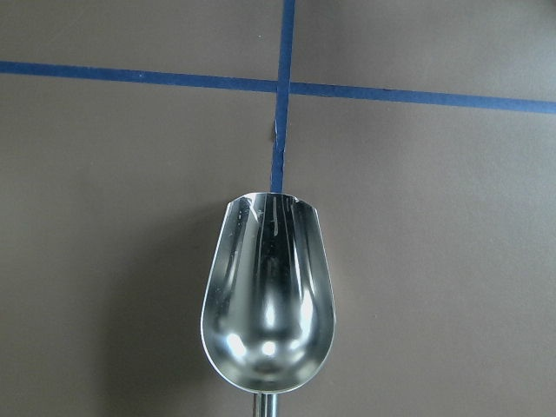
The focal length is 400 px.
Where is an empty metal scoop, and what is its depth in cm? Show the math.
Location: (268, 305)
Edge pixels: (268, 193), (268, 393)
Apparent size = 393 - 193 = 200 px
Real size ≈ 15.1 cm
Distance = focal length · real size / apparent size = 400 · 15.1 / 200 = 30.2 cm
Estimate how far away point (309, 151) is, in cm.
33.7
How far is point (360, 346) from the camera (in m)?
0.33
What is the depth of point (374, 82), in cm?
34.1
